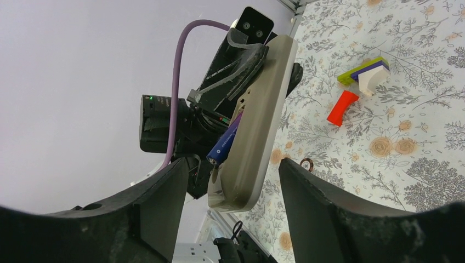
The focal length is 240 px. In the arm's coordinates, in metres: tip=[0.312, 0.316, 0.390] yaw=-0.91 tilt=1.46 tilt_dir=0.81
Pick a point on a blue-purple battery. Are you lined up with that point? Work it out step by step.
Blue-purple battery: pixel (217, 156)
Going straight down, the gripper lands at: (233, 163)
Offset right in the image ≈ -0.004 m
Offset up in the image ≈ 0.004 m
Image right, in the arm's axes = (cos(yaw), sin(yaw)) = (cos(-0.91), sin(-0.91)) = (0.614, -0.790)
Image up, in the arm's axes = (-sin(yaw), cos(yaw)) = (0.790, 0.614)
Move = offset right * image right + offset up * image up = -0.004 * (0.614, -0.790) + 0.004 * (0.790, 0.614) = (0.001, 0.006) m
Target = tip + move = (0.312, 0.316) + (0.001, 0.006) = (0.313, 0.322) m
Distance to move = sqrt(0.001^2 + 0.006^2) = 0.006 m
Lined up (within 0.02 m)? 0.006 < 0.02, so yes
